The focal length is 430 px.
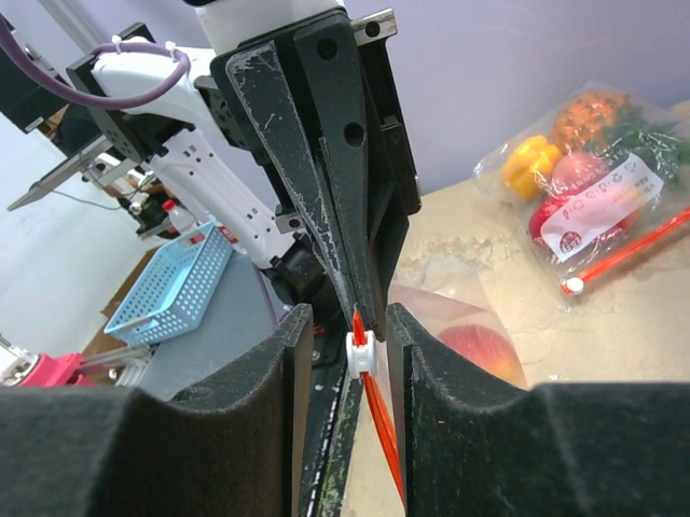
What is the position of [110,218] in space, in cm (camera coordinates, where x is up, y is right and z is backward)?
(32.9, -172.1, -298.9)

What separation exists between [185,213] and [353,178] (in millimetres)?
1212

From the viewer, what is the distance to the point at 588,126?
20.73 inches

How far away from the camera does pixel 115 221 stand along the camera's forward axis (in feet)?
9.889

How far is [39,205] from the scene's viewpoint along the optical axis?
8.591 feet

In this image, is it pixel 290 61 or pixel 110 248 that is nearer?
pixel 290 61

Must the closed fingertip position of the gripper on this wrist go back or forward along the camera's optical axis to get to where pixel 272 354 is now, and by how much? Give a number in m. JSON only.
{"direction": "back", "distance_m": 0.055}

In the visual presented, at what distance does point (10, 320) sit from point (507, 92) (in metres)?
2.807

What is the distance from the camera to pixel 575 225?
475 mm

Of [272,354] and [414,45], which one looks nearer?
[272,354]

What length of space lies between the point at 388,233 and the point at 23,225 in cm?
306.2

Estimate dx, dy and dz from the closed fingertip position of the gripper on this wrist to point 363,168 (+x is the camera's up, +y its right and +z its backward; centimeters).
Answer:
(5.4, 0.6, -1.8)

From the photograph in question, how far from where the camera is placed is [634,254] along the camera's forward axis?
462 millimetres

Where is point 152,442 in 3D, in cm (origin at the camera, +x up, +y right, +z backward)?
(-1.6, -1.8, -3.7)

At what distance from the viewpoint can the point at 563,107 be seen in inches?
22.50

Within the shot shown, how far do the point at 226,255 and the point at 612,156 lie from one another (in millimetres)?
804

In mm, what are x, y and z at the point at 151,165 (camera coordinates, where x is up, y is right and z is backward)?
(115, -234, -490)

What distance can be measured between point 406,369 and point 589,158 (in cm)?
51.7

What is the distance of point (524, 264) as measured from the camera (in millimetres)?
539

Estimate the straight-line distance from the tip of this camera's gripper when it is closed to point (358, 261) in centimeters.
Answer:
2.3

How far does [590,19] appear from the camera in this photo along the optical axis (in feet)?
1.900

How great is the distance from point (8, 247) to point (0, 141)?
2.144ft

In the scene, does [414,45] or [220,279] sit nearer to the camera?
[414,45]

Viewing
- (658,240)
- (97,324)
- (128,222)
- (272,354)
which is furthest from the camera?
(128,222)

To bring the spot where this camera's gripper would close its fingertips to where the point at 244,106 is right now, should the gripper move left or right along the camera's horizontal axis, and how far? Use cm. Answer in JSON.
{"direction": "left", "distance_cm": 4.3}

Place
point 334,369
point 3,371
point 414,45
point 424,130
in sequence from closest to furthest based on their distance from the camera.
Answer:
1. point 334,369
2. point 414,45
3. point 424,130
4. point 3,371

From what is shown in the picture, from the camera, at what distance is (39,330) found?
8.061 feet
